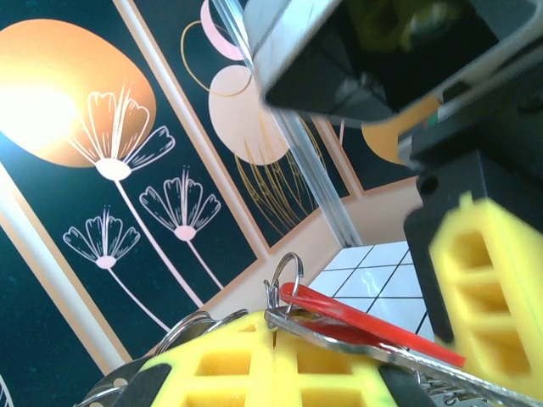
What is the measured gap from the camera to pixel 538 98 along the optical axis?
85 mm

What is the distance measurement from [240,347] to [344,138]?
0.779m

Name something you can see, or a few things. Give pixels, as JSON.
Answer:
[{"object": "small split ring", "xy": [284, 273]}]

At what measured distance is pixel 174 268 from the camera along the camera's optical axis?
61.6cm

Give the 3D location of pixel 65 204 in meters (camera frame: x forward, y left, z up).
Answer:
(0.529, 0.324, 0.001)

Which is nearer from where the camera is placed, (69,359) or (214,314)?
(69,359)

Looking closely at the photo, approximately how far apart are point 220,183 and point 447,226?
0.645 meters

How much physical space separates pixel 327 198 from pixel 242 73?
38.3 centimetres

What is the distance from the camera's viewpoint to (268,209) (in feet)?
2.574

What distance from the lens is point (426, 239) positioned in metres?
0.099

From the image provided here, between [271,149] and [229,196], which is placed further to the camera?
[271,149]

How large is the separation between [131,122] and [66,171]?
14.9 centimetres

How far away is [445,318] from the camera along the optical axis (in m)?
0.090

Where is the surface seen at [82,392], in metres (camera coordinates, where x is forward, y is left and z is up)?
(0.491, 0.277, -0.276)

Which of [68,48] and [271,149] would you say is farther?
[271,149]

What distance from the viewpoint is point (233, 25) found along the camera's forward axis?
2.726 ft

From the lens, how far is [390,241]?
2.761 ft

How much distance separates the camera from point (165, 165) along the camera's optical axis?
25.50 inches
